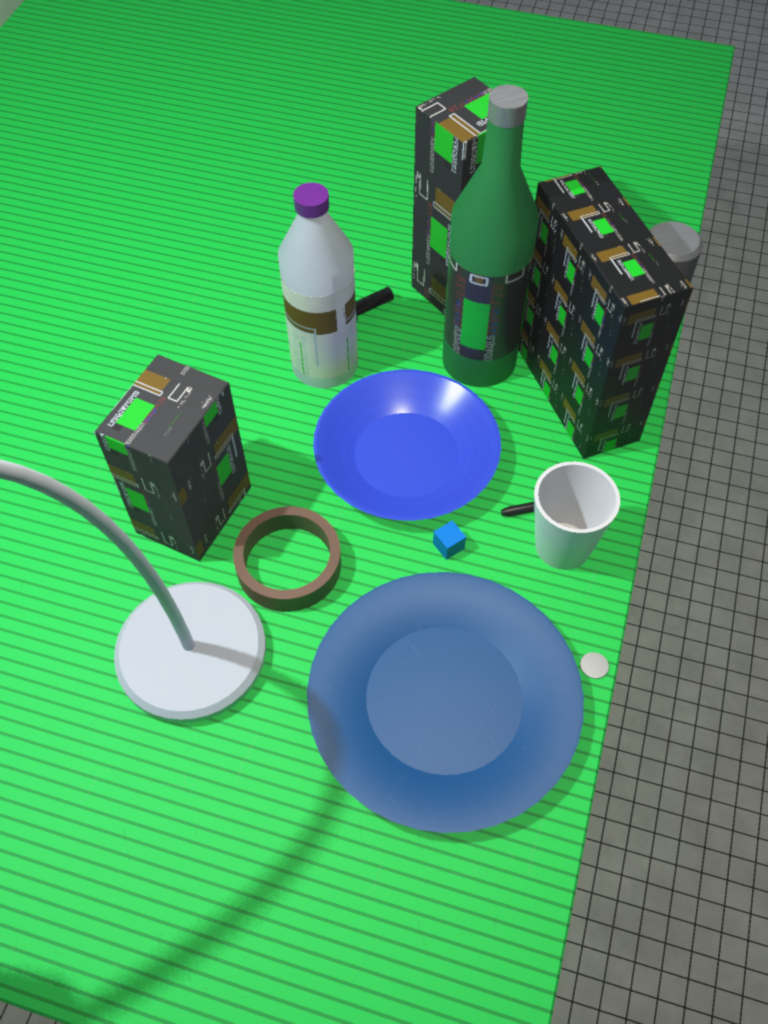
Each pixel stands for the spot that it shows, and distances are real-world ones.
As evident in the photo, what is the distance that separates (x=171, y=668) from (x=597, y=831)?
0.875 meters

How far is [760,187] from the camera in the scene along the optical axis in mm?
2217

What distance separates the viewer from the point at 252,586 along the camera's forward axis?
0.849 meters

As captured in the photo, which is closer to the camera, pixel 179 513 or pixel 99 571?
pixel 179 513

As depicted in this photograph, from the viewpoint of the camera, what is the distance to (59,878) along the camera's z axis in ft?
2.438

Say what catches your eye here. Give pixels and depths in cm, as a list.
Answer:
- box [599,311]: 82.1 cm

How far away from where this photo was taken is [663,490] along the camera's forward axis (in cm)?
178.0

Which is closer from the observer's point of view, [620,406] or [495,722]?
[495,722]

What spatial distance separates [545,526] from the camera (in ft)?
2.720

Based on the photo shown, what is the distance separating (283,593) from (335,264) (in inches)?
11.44

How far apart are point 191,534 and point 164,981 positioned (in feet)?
1.135

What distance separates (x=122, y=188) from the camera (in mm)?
1161

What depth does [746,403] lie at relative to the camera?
1.886 metres

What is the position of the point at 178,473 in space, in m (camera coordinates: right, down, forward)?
(-0.162, -0.030, 0.784)

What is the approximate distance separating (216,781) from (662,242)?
617 millimetres

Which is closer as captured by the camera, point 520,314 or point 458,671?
point 458,671

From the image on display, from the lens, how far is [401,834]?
75.9 cm

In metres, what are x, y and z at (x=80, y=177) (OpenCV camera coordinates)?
(-0.358, -0.395, 1.172)
